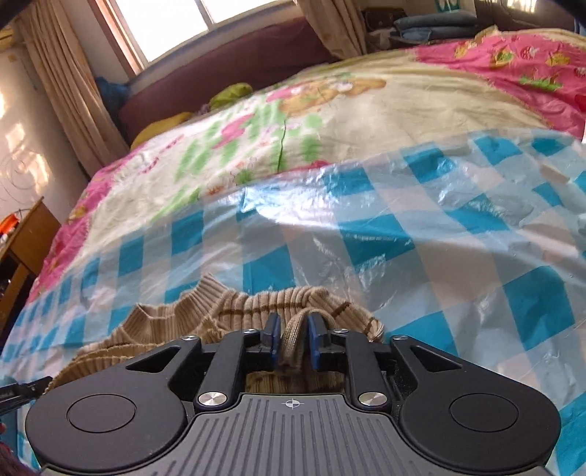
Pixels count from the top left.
Say whether point x=467, y=138 is located less than 21 inches from the camera that shot this. Write 1 for yes and 0 for no.
1
Which sits in front relative to the camera, the sweater at pixel x=234, y=311 or point x=217, y=82?
The sweater at pixel x=234, y=311 is in front.
Work out how far point x=159, y=322 is from the camera's viewpoint. In inches, please.
That's 10 inches.
Need depth of point x=107, y=347 from the camera. In inches, please.
Depth: 11 inches.
How far into the scene is point x=401, y=180, counting from the camera, in inches?
Looks like 12 inches.
Which is nearer to us in this shot, point x=274, y=331 or point x=366, y=372?
Point x=366, y=372, I think.
